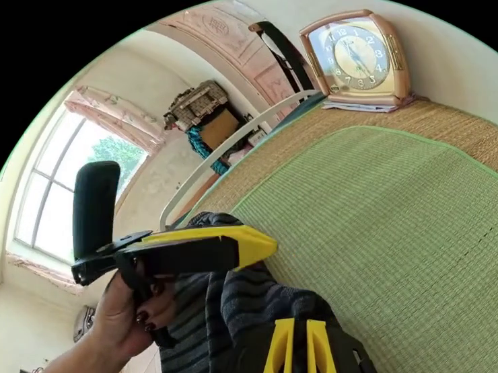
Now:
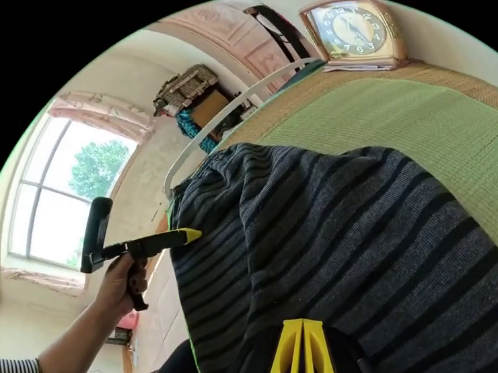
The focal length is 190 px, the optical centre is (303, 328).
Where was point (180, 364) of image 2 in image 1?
out of view
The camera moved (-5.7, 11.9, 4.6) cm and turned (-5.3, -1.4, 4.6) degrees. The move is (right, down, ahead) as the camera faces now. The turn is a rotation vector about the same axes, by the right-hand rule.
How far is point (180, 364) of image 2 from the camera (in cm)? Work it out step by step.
Same point in image 1: out of view, so can't triangulate
Estimated depth ~ 31.4 cm
